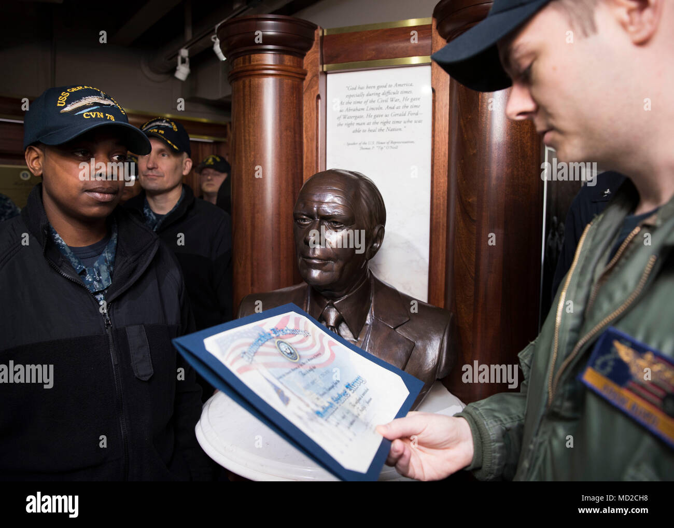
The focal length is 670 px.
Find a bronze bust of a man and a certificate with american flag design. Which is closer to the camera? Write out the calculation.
Bronze bust of a man: pixel (352, 285), depth ~ 154.9 cm
Certificate with american flag design: pixel (305, 385), depth ~ 98.2 cm
Comparison: 98.2 < 154.9
Answer: certificate with american flag design
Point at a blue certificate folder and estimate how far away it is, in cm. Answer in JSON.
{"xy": [267, 411], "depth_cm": 90.6}
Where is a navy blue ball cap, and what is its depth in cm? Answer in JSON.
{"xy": [78, 118], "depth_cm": 132.4}
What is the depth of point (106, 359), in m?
1.330
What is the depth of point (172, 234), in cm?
201.2
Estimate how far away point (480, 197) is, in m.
1.625
